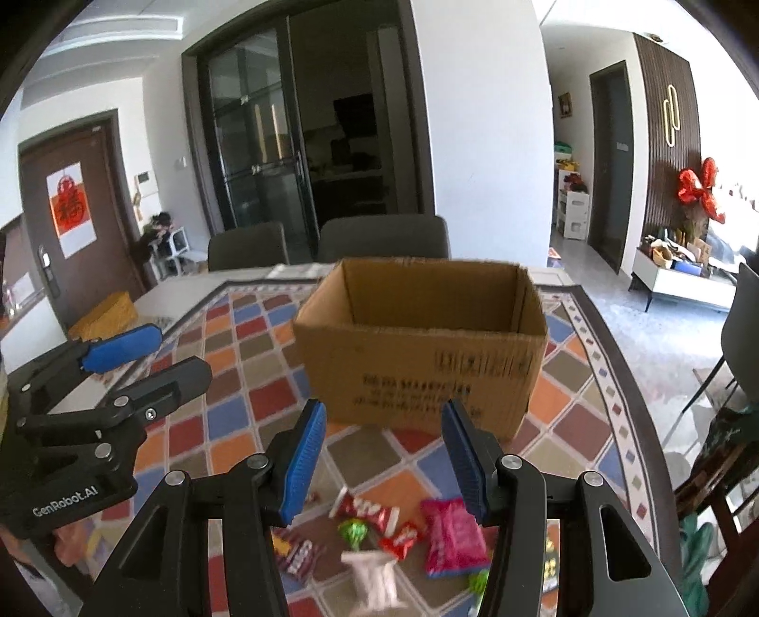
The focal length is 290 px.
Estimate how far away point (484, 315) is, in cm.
36.3
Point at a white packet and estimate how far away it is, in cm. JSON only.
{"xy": [373, 570], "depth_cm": 17.5}
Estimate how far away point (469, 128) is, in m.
1.074
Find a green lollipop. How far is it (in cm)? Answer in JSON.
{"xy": [354, 530], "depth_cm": 21.2}
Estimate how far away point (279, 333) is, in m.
0.531
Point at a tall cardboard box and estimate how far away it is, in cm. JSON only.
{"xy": [393, 337], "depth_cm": 23.7}
